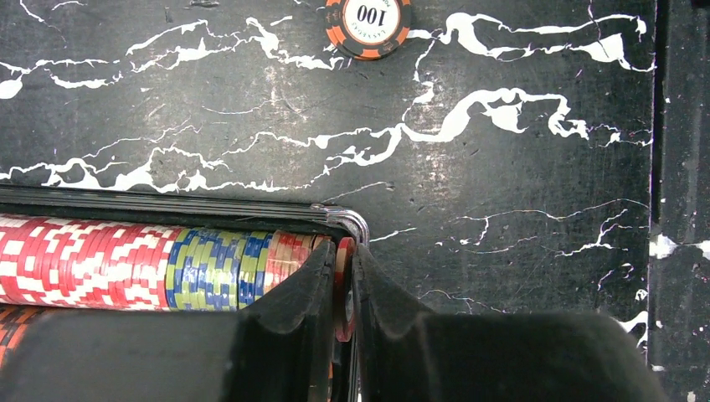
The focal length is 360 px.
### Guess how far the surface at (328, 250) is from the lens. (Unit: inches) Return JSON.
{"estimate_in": 5.0}

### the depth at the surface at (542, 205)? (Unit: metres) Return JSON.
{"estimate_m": 0.194}

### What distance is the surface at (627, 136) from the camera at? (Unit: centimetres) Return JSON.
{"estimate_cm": 19.1}

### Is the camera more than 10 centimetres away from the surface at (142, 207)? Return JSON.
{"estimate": true}

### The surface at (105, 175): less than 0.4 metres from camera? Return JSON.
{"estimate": true}

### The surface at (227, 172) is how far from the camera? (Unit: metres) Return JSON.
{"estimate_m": 0.190}

